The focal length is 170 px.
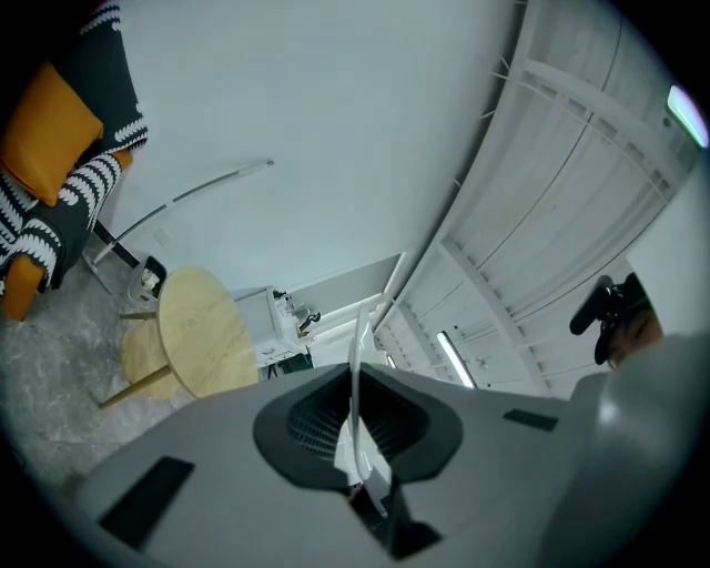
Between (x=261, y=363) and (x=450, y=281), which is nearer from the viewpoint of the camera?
(x=261, y=363)

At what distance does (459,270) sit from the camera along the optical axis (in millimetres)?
1695

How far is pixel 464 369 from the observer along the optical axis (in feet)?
6.143

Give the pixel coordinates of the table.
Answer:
[200,330]

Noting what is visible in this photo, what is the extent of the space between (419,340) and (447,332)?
0.726 metres

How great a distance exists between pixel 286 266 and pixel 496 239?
79.62 inches

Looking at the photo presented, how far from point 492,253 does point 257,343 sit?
93.58 inches

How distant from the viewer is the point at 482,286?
5.161 feet

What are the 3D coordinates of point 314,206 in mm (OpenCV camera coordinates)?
(-265, -508, 1019)

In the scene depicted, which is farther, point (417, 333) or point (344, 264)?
point (417, 333)

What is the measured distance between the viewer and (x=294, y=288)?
65.19 inches

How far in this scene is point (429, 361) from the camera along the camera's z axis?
2906 millimetres

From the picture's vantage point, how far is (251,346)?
0.775 meters

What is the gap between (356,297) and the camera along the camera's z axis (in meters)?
3.058

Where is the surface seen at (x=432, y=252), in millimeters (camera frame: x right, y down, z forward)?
(988, -412, 2012)

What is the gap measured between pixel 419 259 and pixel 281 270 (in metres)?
2.042

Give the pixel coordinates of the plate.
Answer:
(358, 365)

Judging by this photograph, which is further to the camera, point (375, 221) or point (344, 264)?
point (344, 264)

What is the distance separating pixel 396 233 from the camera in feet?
5.530
